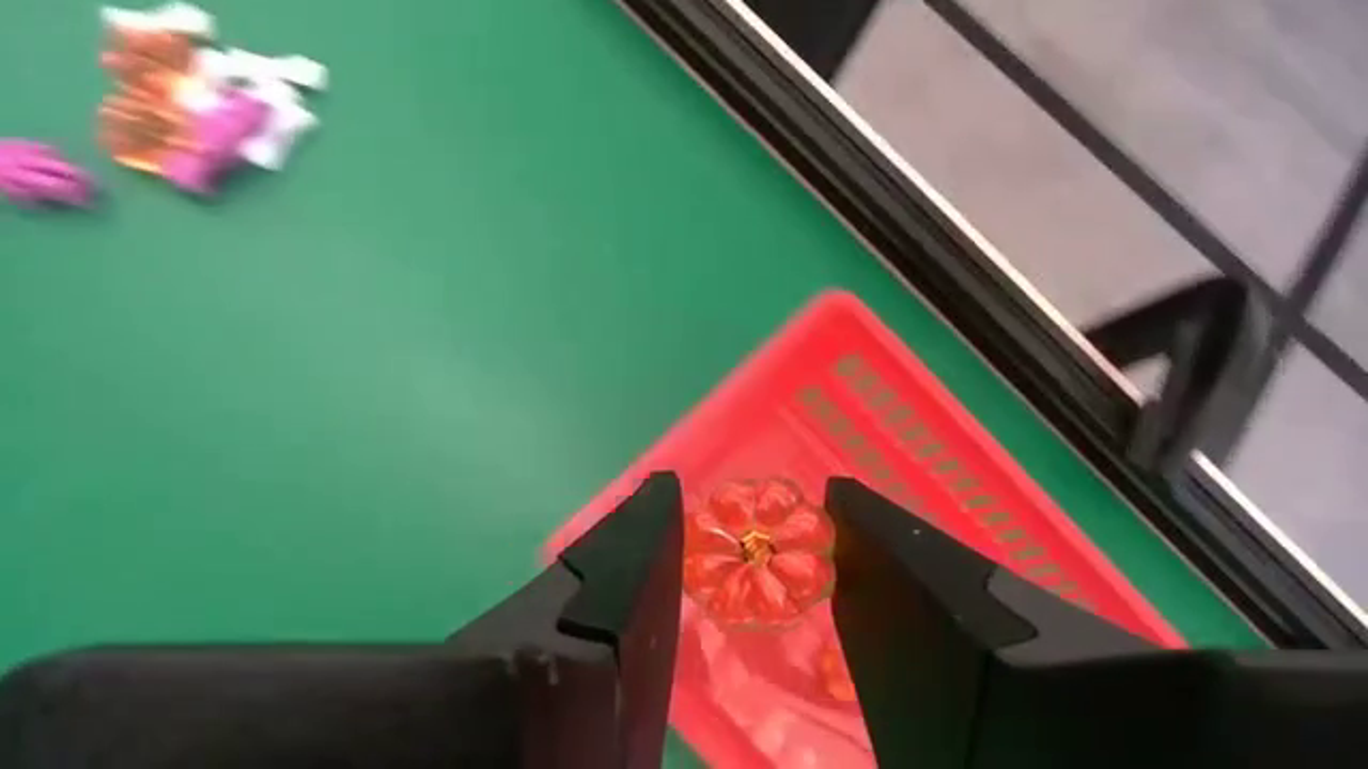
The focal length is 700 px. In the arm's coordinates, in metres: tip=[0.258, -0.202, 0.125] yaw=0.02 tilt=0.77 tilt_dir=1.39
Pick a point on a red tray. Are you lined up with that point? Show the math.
Red tray: at (834, 406)
Where the gripper would land if lowered straight down: (658, 587)
Offset right in the picture ≈ 0.053 m
Offset up in the picture ≈ 0.056 m
Picture right, in the arm's axes = (cos(yaw), sin(yaw)) = (cos(0.02), sin(0.02)) = (1.000, 0.020)
Picture up, in the arm's axes = (-sin(yaw), cos(yaw)) = (-0.020, 1.000)
Move = offset right × picture right + offset up × picture up = 0.053 × (1.000, 0.020) + 0.056 × (-0.020, 1.000) = (0.052, 0.057) m
Target = tip + move = (0.258, -0.202) + (0.052, 0.057) = (0.310, -0.145) m
Length of the move = √(0.052² + 0.057²) = 0.077 m
Lined up (within 0.02 m)? 0.077 ≥ 0.02, so no
